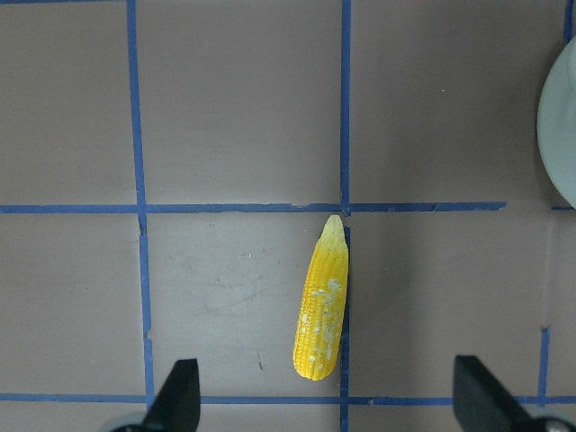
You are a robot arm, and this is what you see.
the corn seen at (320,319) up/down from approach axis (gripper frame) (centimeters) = down: 8.6
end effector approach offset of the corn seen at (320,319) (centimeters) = 28.7
